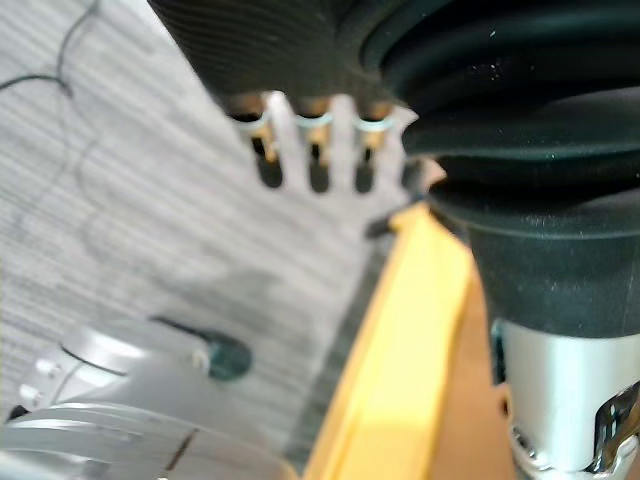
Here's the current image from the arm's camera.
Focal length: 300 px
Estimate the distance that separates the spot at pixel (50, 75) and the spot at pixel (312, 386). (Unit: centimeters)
68.7 cm.

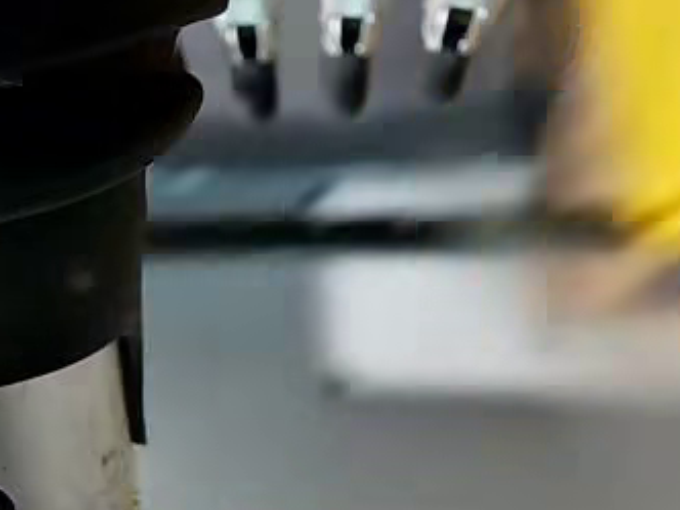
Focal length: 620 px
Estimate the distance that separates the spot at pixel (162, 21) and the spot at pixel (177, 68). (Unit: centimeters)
1.1 cm.

